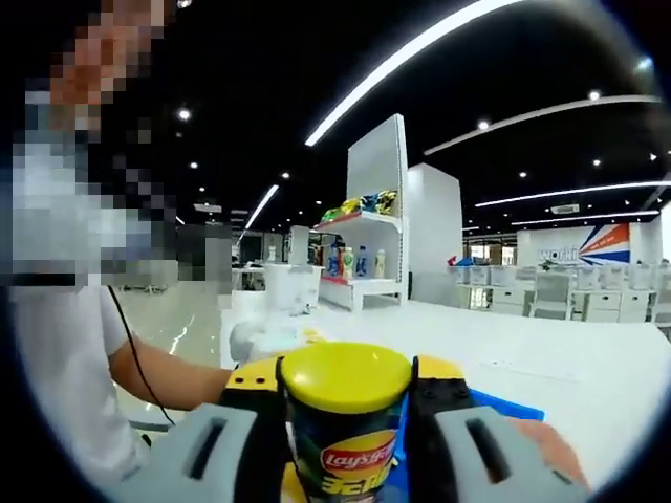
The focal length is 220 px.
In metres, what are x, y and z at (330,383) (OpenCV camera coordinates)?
(-0.007, 0.055, 0.081)

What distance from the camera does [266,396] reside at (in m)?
0.067

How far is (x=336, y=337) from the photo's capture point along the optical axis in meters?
0.707

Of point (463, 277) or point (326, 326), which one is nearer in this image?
point (326, 326)

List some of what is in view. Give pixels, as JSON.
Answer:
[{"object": "thin black cable", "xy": [134, 353]}, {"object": "white short-sleeved shirt", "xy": [63, 377]}]

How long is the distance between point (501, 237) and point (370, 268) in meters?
5.524

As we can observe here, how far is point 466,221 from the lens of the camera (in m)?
5.303

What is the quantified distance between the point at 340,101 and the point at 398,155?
1038mm

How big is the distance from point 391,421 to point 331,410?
0.031 metres

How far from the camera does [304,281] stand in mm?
1134

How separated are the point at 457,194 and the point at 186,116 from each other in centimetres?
433.2

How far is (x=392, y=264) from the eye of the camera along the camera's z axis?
1.341 meters

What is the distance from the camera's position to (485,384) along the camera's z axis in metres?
0.341

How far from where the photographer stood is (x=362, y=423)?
0.070 m

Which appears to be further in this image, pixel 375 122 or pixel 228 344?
pixel 375 122

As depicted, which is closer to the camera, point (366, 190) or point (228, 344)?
point (228, 344)

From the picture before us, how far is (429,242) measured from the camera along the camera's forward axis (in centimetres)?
277.2

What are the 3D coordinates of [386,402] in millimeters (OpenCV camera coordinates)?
(16, 60, 73)
